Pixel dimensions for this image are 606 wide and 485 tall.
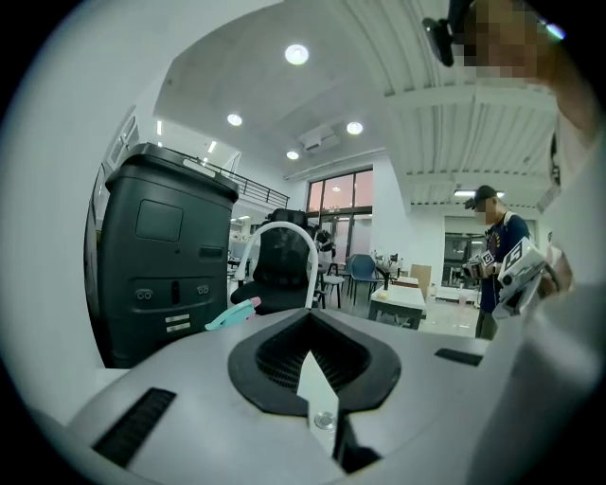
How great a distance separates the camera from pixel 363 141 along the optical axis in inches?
167.63

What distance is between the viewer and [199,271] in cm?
48.2

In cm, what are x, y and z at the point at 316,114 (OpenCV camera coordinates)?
(35.9, -391.2, 351.5)

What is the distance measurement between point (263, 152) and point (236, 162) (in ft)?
4.299

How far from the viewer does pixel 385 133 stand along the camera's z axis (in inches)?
55.72

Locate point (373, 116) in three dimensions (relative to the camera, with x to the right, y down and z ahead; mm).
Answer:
(782, -1426, 1230)

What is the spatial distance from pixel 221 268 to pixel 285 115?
516.4 cm

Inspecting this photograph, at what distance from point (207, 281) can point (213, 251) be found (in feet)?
0.426

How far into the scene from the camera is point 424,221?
3.588m

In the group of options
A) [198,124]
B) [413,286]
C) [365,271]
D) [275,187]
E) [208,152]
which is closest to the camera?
[413,286]

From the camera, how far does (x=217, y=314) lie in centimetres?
54.9

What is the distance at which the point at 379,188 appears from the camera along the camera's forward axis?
176.04 inches

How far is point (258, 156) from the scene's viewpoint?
5760 millimetres

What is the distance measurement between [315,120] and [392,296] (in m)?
5.172

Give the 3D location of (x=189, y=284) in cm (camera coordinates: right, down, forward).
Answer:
(-43.6, 16.3, 44.4)

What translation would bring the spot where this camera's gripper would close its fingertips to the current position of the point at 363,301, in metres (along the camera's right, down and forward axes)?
(0.996, 0.987, 2.158)

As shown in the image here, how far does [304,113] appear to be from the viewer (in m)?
3.538

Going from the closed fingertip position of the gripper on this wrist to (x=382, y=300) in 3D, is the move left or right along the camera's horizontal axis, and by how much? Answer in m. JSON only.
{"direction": "right", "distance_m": 0.553}

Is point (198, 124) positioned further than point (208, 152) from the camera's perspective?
No

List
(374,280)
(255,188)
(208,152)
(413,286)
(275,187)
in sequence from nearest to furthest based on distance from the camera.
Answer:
(413,286)
(374,280)
(208,152)
(255,188)
(275,187)

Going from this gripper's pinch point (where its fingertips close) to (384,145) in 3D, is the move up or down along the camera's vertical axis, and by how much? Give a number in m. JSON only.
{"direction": "up", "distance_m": 1.423}

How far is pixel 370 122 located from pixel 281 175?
5002mm

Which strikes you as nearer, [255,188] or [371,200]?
[371,200]

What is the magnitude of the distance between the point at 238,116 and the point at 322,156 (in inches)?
141.11

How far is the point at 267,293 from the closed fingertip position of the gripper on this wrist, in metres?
0.900

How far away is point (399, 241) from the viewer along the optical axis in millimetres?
3969

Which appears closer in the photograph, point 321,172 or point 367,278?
point 367,278
